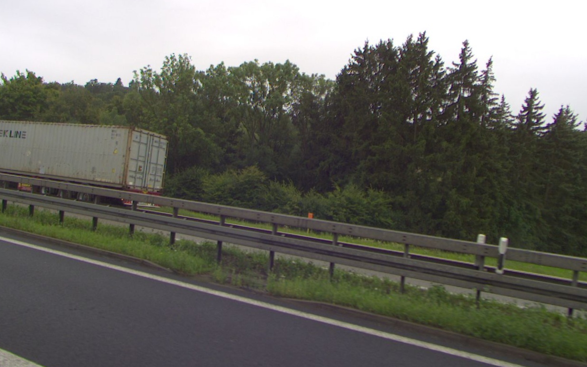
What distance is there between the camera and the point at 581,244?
175 feet

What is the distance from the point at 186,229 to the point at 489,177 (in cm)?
4027

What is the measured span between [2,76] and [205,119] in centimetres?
2021

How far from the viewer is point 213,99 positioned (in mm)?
52707

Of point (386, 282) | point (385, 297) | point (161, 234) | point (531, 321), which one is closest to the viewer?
point (531, 321)

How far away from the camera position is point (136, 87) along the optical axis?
53.4 meters

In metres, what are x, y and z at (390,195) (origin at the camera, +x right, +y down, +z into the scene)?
(9.22, 1.11, 45.73)

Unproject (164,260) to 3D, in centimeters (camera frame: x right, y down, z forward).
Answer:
(-267, 153, 945)

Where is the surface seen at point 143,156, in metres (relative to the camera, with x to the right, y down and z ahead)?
(-6.30, -1.09, 19.29)

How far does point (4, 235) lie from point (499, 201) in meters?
43.3

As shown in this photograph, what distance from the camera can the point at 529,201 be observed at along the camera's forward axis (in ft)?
160

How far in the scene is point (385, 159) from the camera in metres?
47.1

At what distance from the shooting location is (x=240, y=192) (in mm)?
43848

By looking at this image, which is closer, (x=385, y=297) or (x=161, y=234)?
(x=385, y=297)

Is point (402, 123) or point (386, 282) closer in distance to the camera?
point (386, 282)

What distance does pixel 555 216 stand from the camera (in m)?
49.5

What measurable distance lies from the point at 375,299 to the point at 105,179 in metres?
15.7

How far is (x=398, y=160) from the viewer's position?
45701 mm

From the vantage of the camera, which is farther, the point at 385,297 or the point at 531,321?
the point at 385,297

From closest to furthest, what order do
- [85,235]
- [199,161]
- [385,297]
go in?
1. [385,297]
2. [85,235]
3. [199,161]

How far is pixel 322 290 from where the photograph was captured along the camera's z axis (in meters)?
8.08

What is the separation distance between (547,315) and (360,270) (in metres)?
3.77

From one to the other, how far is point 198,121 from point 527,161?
34.8m
